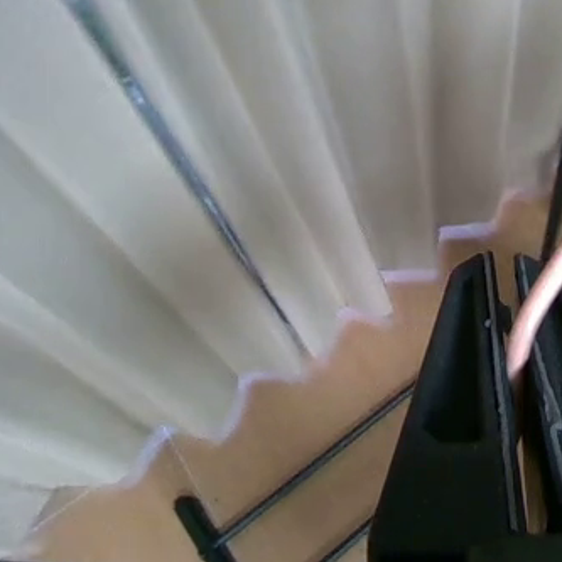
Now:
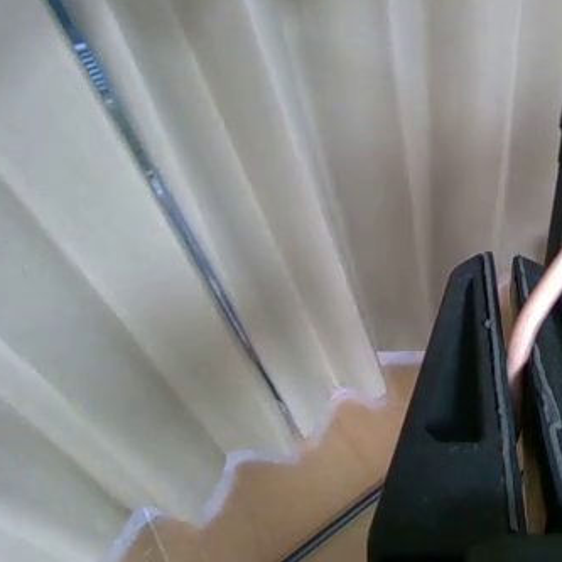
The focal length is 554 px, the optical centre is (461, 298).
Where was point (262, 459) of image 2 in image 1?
[273, 379]
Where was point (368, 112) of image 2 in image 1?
[364, 12]
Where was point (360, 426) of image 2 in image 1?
[368, 344]
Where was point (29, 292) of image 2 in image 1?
[18, 220]
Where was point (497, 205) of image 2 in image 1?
[502, 114]
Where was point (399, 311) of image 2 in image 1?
[402, 228]
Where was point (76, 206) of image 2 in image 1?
[56, 127]
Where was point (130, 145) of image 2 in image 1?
[106, 57]
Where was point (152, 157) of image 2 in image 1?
[130, 65]
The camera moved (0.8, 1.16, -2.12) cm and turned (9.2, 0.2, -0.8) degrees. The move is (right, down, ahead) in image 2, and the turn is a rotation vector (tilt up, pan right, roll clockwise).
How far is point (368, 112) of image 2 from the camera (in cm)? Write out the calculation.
Same point in image 1: (364, 12)
Lens distortion: small
With the camera's turn undone = (364, 12) rotated by (-9.2, -0.2, 0.8) degrees = (372, 116)
Disparity in x = 372 - 368 = 4 px, too small to triangulate
Depth by eye ≈ 76.9 cm
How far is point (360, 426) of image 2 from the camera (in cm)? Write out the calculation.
Same point in image 1: (368, 344)
Lens distortion: small
With the camera's turn undone = (368, 344) rotated by (-9.2, -0.2, 0.8) degrees = (362, 434)
Disparity in y = 434 - 426 = 8 px, too small to triangulate
Depth by eye ≈ 123.9 cm
